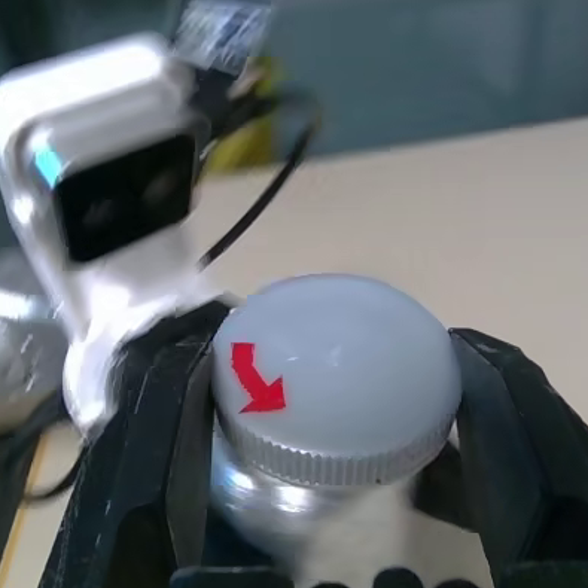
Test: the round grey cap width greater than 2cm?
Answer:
Yep
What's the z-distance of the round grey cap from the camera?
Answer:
11.1cm
